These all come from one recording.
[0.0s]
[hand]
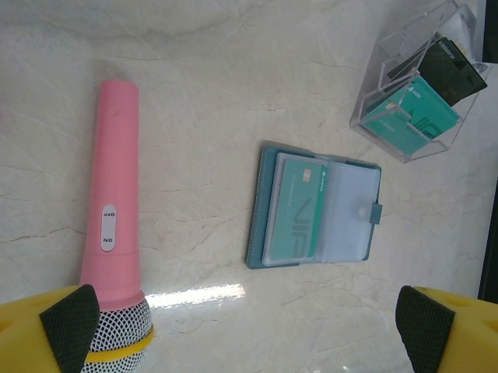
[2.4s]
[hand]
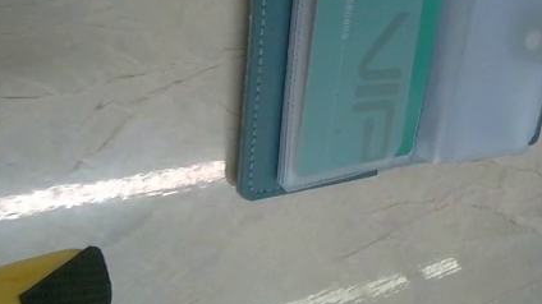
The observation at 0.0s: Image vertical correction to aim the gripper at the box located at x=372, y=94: up
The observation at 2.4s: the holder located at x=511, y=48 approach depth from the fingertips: 4.9 inches
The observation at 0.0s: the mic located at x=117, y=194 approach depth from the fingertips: 3.4 inches
